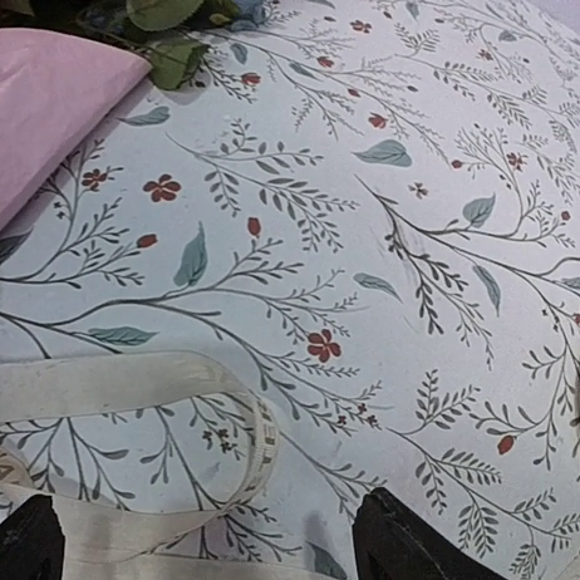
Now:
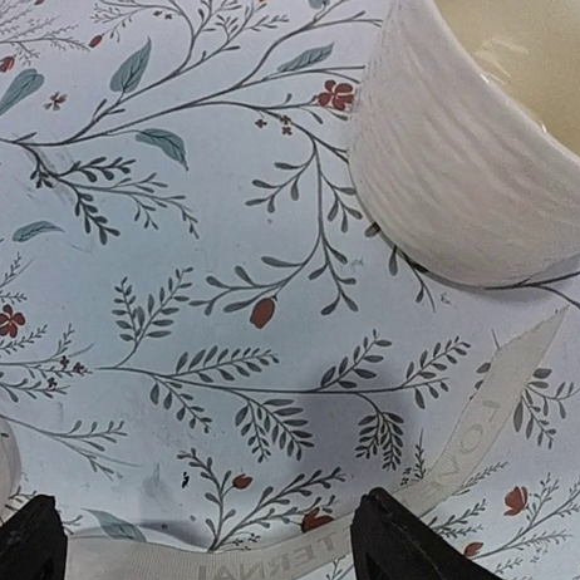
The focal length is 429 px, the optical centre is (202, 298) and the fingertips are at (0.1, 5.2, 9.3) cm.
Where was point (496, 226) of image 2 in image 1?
out of view
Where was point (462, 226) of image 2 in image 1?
out of view
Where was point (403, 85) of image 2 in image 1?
out of view
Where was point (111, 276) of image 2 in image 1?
[426, 362]
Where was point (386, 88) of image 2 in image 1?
out of view
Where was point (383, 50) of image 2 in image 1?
out of view
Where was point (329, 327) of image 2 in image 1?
[533, 473]
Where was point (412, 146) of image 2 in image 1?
out of view
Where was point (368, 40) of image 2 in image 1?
out of view
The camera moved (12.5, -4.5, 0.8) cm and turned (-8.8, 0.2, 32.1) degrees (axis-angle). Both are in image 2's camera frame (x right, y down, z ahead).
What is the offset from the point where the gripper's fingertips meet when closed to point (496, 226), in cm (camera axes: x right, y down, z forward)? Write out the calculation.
Same point in image 1: out of view, so can't triangulate
Depth by eye ≈ 9.2 cm
Right of the camera ≈ 7.6 cm
Down from the camera ≈ -1.9 cm
Offset = (right, down, depth) − fingertips = (7.6, -1.9, 9.2) − (0.1, 5.2, 9.3) = (7.5, -7.1, -0.1) cm
Is that point where the fingertips would close? no
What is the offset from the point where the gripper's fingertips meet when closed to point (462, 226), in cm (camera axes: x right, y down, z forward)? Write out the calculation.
Same point in image 1: out of view, so can't triangulate
Depth by eye ≈ 10.3 cm
Right of the camera ≈ 7.2 cm
Down from the camera ≈ -2.0 cm
Offset = (right, down, depth) − fingertips = (7.2, -2.0, 10.3) − (0.1, 5.2, 9.3) = (7.1, -7.2, 1.0) cm
Is that point where the fingertips would close? no
